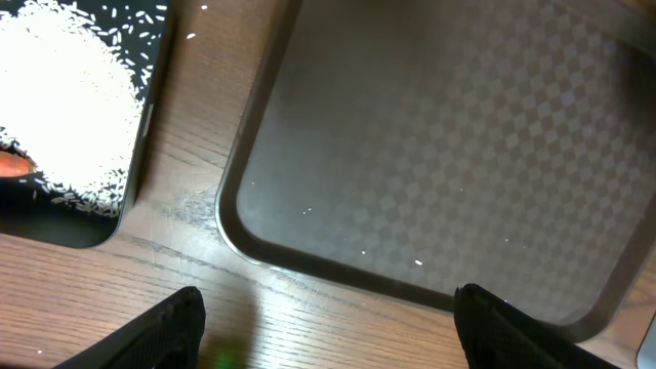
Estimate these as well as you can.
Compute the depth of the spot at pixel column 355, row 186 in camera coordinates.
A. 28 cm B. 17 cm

A.

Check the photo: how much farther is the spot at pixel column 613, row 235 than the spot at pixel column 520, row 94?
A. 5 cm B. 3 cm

A.

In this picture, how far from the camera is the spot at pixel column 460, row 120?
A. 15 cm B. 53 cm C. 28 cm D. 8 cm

C.

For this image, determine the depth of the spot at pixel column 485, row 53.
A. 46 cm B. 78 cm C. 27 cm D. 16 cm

C.

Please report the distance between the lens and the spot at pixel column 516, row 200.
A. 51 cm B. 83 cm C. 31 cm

C.

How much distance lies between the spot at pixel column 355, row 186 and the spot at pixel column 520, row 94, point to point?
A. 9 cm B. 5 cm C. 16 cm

C.

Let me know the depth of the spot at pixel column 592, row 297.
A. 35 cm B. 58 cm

A.

